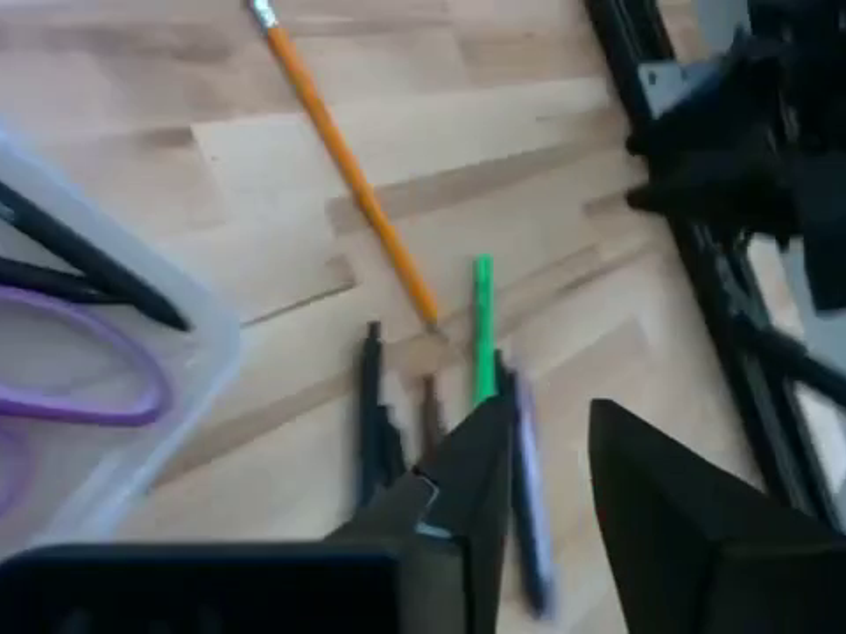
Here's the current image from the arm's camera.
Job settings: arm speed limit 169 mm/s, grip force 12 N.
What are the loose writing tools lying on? A light wooden tabletop
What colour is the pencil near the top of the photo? The pencil is orange.
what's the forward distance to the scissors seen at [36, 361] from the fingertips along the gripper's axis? 2.5 inches
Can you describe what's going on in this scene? A dark gripper reaches over a wooden surface where a pencil and several pens or similar slim items are scattered. On the left is a pale, see-through container holding dark pens and something with purple loops. Another dark mechanical device is visible at the upper right.
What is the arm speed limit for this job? 169 mm/s
